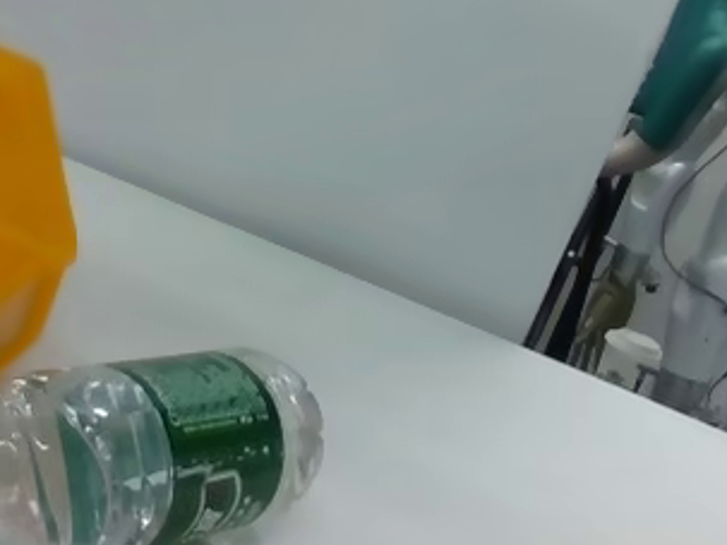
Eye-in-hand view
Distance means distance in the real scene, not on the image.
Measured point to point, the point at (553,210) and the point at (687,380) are 110.8 centimeters apart.
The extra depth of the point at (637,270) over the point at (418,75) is 159.7 centimeters.
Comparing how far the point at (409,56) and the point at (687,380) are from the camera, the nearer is the point at (409,56).
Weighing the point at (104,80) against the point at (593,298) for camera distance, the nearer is the point at (104,80).
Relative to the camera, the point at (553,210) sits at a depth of 81.1 centimeters.
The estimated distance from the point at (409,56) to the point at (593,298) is 168.9 centimeters.
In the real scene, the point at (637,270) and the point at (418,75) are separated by 165.0 centimeters, point to point.
